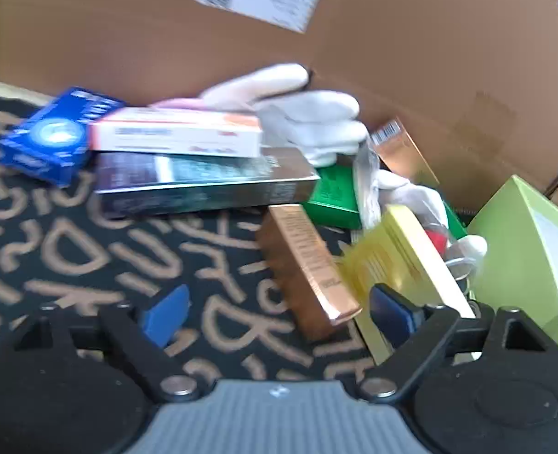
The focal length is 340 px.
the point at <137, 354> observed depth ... 7.1 centimeters.
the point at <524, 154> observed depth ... 27.8 centimeters.
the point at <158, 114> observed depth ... 21.9 centimeters.
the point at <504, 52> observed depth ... 20.9 centimeters.
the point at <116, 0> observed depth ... 19.0 centimeters.
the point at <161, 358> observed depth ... 7.2 centimeters.
